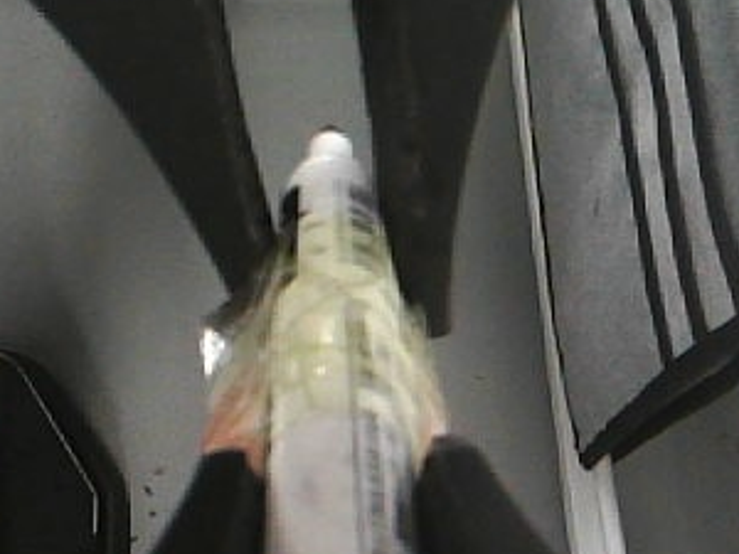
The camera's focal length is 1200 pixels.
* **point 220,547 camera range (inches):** 4
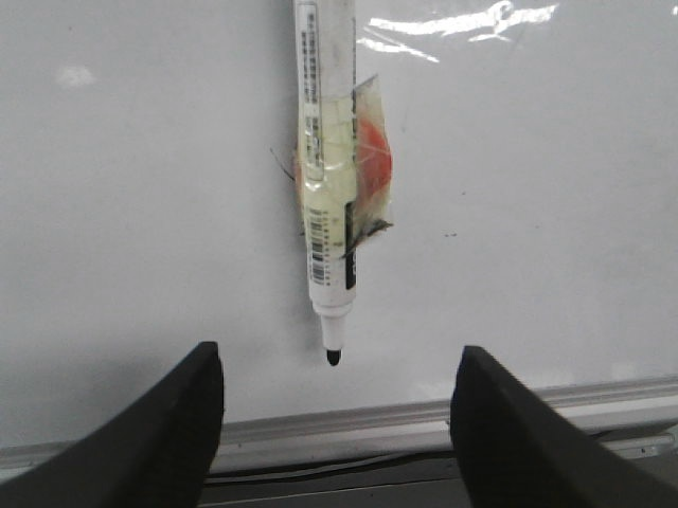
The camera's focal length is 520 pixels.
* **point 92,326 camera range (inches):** 7
